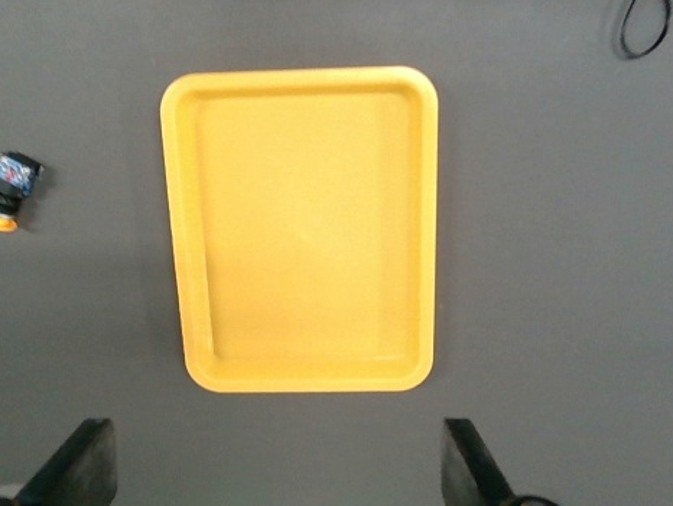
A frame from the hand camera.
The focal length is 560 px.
straight-line distance the spot at pixel (x=627, y=113) to the spot at pixel (x=663, y=419) (cm): 34.5
farther of the spot at pixel (x=663, y=419) and the spot at pixel (x=59, y=28): spot at pixel (x=663, y=419)
lens-to-spot at pixel (x=491, y=412) distance (cm): 64.5
nearer to lens (the spot at pixel (x=550, y=460) / the spot at pixel (x=627, y=113)): spot at pixel (x=627, y=113)
measured distance the spot at pixel (x=666, y=472) to the spot at pixel (x=192, y=77) (cm): 67.9
sensor-to-spot at pixel (x=666, y=472) distance (cm): 66.4
